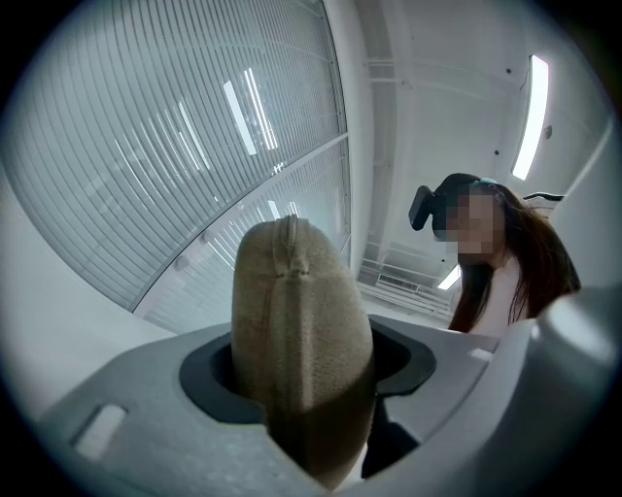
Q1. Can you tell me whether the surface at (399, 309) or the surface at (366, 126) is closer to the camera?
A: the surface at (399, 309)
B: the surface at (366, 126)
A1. B

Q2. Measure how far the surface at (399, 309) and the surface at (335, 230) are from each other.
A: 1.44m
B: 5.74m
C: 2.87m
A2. C

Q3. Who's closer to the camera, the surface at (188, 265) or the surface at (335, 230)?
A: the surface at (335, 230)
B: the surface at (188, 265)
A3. B

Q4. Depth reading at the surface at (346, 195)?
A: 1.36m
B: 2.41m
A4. A

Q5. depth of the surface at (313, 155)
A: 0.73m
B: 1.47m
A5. A

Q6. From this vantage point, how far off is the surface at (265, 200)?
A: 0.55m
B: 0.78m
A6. A

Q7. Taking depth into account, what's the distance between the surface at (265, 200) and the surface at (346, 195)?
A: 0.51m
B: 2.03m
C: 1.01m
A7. C

